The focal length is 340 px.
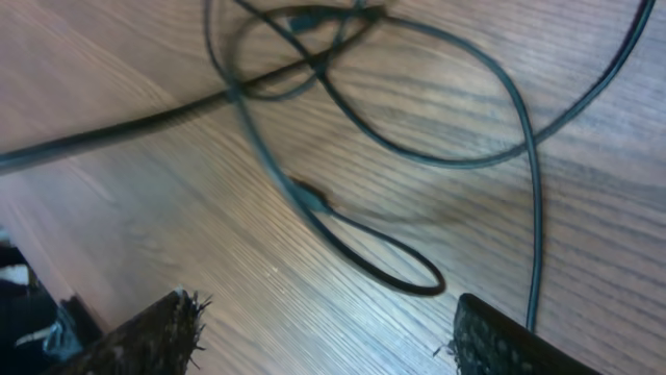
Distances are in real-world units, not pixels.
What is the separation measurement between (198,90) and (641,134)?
326 mm

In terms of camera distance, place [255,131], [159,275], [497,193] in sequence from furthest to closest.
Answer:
[159,275]
[255,131]
[497,193]

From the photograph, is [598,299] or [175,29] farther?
[175,29]

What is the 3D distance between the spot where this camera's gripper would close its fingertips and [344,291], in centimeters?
17.1

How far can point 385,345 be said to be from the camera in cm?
24.6

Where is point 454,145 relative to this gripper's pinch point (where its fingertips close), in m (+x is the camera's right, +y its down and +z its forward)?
(0.077, -0.060, 0.113)

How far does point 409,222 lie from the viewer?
22.7 centimetres

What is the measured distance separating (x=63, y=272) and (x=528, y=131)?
647mm

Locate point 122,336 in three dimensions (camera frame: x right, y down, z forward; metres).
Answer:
(-0.041, 0.030, 0.066)

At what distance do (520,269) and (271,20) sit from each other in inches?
9.90

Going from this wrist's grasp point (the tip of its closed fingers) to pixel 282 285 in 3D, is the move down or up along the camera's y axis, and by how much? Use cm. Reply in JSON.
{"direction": "down", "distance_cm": 5.2}

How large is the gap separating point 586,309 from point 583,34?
0.14 metres

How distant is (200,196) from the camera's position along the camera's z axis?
33.4cm

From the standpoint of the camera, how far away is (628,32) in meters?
0.16

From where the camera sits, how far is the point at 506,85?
0.623ft

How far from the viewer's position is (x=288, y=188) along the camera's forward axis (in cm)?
27.7

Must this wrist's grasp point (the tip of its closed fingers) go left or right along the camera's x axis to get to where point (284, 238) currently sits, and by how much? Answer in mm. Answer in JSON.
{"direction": "left", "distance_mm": 38}

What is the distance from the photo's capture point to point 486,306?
8.2cm

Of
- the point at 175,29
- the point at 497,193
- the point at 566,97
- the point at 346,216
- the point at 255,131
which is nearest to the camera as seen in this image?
the point at 566,97

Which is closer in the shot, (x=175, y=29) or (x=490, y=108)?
(x=490, y=108)

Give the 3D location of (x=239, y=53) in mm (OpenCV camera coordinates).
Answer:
(-77, -113, 289)

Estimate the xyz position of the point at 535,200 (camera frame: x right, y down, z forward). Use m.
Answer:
(0.115, 0.008, 0.188)

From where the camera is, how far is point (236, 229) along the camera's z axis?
1.027ft

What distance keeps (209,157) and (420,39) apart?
21.4 cm

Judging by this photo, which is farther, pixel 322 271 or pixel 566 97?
pixel 322 271

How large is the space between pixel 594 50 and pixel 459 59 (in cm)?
6.5

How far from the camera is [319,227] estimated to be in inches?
10.43
